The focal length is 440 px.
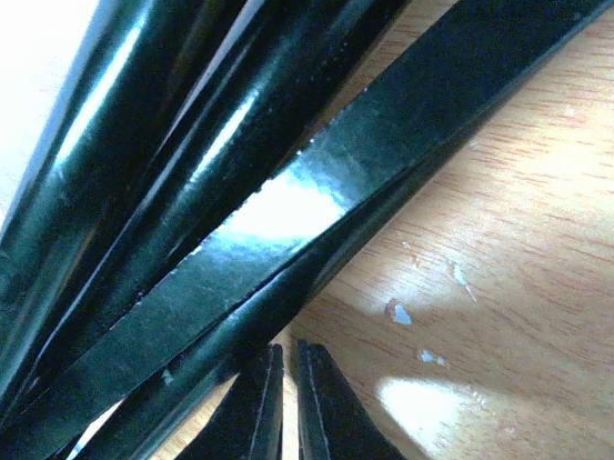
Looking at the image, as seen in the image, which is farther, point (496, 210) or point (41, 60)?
point (41, 60)

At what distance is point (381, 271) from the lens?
0.292 feet

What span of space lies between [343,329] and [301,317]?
11mm

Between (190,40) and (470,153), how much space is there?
0.05 m

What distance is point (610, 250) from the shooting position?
0.07 metres

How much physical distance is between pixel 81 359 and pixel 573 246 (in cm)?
8.7

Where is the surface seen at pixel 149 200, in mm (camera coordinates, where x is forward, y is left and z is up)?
(76, 28, 5)

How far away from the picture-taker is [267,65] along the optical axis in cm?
6.4

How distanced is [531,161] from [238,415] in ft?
0.20

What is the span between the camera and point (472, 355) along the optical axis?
8.0 cm

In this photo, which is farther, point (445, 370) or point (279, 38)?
point (445, 370)

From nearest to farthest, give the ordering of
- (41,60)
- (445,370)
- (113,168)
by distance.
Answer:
(113,168) < (445,370) < (41,60)

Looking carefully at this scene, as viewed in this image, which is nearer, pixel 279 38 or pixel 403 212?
pixel 279 38

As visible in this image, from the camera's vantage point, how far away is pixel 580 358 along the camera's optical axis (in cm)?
7.0

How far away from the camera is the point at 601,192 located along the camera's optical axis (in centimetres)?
6.8

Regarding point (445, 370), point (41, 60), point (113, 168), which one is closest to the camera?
point (113, 168)

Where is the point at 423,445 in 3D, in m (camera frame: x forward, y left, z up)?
(0.085, -0.022, -0.041)

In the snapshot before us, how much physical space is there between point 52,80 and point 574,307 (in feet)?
0.61

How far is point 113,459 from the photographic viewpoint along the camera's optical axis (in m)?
0.09

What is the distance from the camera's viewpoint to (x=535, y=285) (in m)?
0.07

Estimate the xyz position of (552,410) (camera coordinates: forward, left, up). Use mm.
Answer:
(73, -40, -29)

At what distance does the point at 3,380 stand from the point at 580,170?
107 mm

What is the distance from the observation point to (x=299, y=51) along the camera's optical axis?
0.06 meters
